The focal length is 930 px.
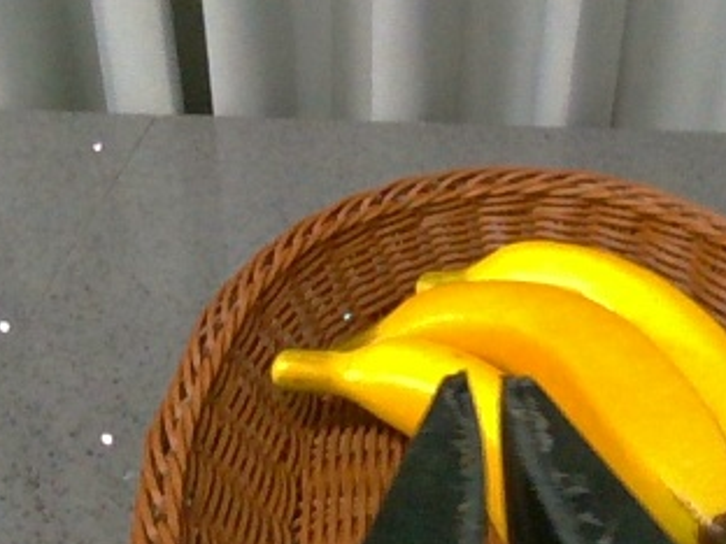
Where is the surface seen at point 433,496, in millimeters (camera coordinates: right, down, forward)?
(6, 18, 77)

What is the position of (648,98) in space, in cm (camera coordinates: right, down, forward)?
(20.8, -12.6, 66.2)

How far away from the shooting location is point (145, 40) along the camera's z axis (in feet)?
2.07

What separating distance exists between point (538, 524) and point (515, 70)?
60.7 centimetres

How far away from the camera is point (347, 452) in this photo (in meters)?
0.37

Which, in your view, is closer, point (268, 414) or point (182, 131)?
point (268, 414)

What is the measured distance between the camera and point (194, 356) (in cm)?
34.0

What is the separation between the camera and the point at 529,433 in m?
0.09

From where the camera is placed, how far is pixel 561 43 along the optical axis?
62.0 centimetres

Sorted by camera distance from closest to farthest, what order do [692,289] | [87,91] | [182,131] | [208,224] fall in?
[692,289], [208,224], [182,131], [87,91]

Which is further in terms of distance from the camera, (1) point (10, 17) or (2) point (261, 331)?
(1) point (10, 17)

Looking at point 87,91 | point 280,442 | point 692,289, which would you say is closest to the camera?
point 280,442

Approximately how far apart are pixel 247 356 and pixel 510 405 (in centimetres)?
27.9

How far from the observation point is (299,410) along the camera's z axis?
1.258 ft

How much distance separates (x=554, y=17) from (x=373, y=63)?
128 mm

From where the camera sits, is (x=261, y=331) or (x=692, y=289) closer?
(x=261, y=331)

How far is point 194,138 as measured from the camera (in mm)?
620

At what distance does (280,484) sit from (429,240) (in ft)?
0.47

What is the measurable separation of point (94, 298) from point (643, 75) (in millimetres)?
415

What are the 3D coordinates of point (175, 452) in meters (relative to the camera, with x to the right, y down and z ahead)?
(-0.060, 0.057, 0.303)

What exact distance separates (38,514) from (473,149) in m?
0.36

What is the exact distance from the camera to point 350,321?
0.42 m

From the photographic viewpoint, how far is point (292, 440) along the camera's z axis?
0.37 meters
